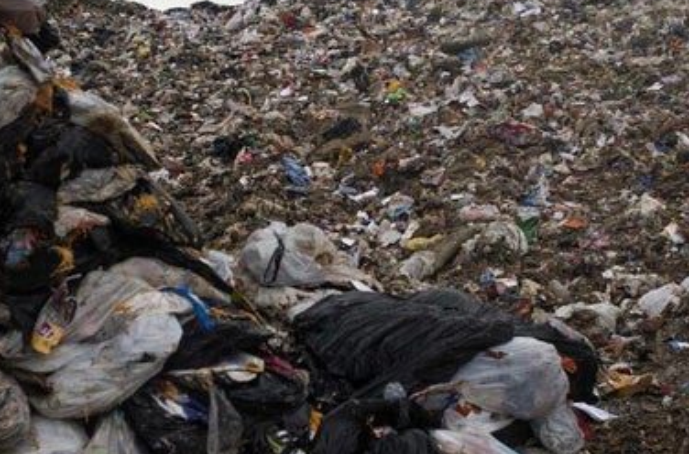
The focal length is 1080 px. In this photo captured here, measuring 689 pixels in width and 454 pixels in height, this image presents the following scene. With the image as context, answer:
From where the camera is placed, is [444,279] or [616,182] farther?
[616,182]

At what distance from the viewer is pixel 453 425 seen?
143 inches

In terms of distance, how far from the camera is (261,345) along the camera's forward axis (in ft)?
11.8

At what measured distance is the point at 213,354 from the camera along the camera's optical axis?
341 centimetres

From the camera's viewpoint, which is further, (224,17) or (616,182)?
(224,17)

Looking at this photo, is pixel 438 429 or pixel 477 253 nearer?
pixel 438 429

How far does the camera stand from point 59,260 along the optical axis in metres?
3.20

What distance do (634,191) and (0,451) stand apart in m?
6.09

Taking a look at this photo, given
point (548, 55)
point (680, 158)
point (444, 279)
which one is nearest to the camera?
point (444, 279)

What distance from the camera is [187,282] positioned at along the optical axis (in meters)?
3.64

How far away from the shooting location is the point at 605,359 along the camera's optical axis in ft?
18.6

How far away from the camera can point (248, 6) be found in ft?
54.2

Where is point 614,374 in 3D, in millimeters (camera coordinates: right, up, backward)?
(1322, -722, -5394)

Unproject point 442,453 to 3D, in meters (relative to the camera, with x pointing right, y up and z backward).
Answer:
(0.30, -0.69, -3.35)

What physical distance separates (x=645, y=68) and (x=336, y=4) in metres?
6.10

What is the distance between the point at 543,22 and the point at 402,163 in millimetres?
5135

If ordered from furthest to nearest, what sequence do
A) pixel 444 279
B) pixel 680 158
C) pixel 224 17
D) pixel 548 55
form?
pixel 224 17
pixel 548 55
pixel 680 158
pixel 444 279

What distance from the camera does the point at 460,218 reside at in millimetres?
7844

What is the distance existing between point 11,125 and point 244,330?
1.00m

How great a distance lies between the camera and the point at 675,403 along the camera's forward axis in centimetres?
507

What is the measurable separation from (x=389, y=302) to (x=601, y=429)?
138cm

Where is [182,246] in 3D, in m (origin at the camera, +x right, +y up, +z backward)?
(-0.56, -0.07, -3.74)

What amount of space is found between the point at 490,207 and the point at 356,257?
4.29ft
